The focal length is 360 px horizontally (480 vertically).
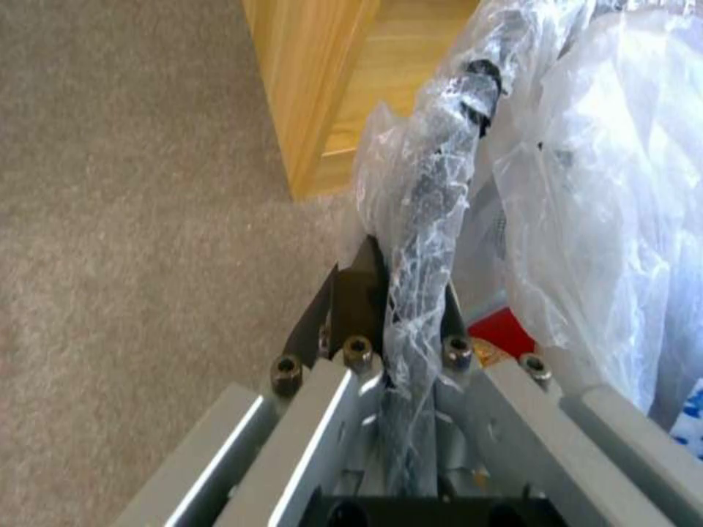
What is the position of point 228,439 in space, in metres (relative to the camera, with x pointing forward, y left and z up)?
(0.074, 0.025, -0.027)

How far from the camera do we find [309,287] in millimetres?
459

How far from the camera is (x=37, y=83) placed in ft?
1.333

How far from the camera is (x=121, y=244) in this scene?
39.4cm

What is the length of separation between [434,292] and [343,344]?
28 millimetres

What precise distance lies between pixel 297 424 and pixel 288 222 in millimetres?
407

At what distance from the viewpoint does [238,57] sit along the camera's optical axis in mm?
508

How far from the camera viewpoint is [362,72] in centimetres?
46.6

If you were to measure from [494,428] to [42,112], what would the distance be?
521 millimetres

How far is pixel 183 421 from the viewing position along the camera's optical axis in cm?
37.4

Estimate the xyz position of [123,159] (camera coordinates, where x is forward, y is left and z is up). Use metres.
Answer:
(0.418, 0.267, 0.093)

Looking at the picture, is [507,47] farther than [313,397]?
Yes

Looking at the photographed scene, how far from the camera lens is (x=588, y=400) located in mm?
78

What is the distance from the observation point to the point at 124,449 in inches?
13.76

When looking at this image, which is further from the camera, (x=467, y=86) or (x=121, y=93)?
(x=121, y=93)

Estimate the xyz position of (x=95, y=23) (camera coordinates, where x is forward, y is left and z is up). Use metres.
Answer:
(0.448, 0.323, 0.230)

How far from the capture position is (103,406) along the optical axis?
0.352 metres

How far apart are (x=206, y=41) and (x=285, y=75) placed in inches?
6.03

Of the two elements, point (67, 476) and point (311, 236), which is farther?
point (311, 236)

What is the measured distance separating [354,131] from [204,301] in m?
0.234

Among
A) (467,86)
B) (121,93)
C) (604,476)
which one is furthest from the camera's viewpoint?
(121,93)

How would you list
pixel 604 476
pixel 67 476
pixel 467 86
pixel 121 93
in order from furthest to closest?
pixel 121 93 > pixel 67 476 > pixel 467 86 > pixel 604 476

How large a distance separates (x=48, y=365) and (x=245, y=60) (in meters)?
0.368
